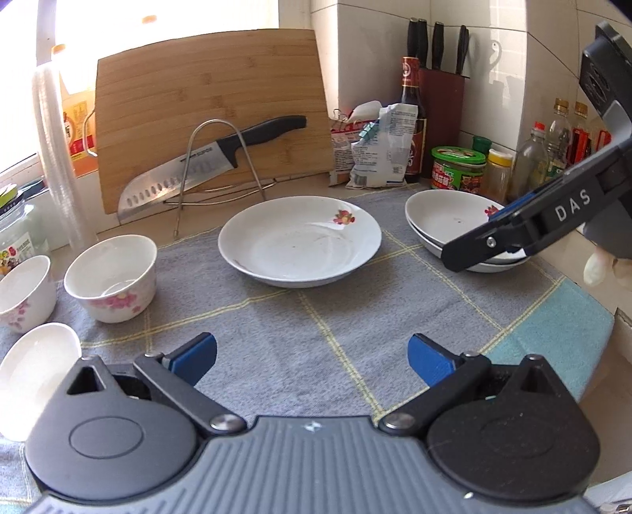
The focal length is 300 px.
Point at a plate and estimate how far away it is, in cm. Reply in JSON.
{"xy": [292, 241], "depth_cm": 34.7}
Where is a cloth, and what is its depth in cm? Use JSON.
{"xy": [326, 350], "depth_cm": 22.9}
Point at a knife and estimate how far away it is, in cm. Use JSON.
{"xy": [158, 184], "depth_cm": 34.8}
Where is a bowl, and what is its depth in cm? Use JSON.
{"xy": [110, 279], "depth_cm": 26.6}
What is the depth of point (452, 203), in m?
0.392
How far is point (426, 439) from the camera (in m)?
0.053
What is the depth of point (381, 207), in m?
0.432
